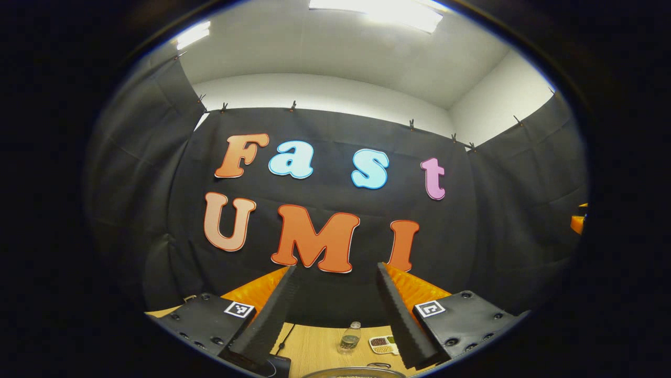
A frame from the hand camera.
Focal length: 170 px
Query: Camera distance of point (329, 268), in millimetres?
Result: Roughly 573 mm.
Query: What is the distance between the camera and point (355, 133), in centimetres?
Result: Roughly 65.4 cm.
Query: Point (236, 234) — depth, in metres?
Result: Roughly 0.574 m.
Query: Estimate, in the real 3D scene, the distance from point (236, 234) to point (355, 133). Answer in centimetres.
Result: Roughly 67.8 cm.
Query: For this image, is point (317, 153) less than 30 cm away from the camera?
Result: No.
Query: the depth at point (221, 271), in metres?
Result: Roughly 0.539 m.
